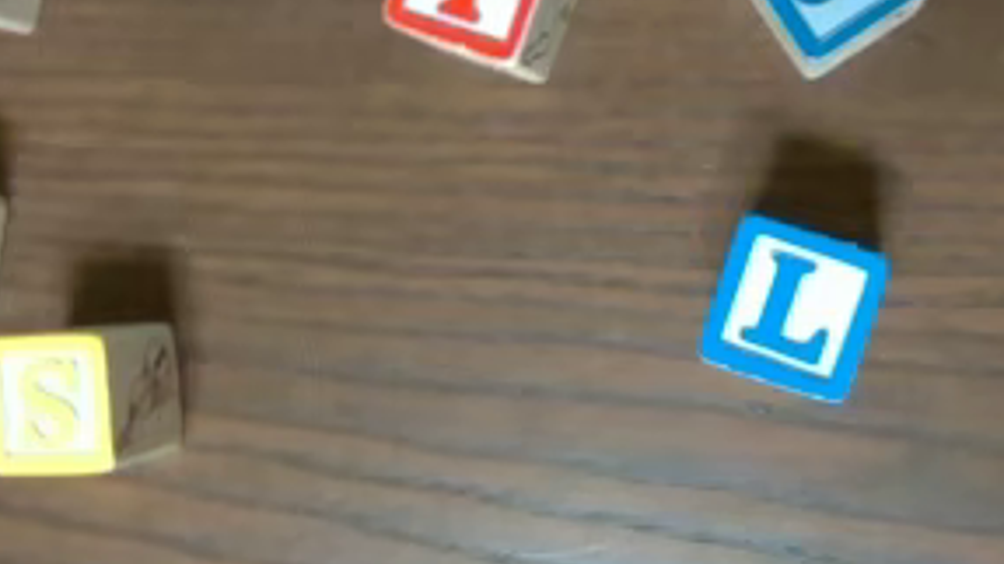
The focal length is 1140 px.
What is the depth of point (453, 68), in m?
0.259
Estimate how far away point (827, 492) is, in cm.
25.2
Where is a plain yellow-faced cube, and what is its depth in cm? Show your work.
Pixel: (78, 387)
Edges: (75, 334), (89, 473)
Apparent span = √((89 − 75)² + (473 − 334)²) = 140 px
Actual span ≈ 3.0 cm
Distance from the camera = focal length × actual span / apparent span = 1140 × 3.0 / 140 = 24.4 cm
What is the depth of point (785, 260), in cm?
22.0
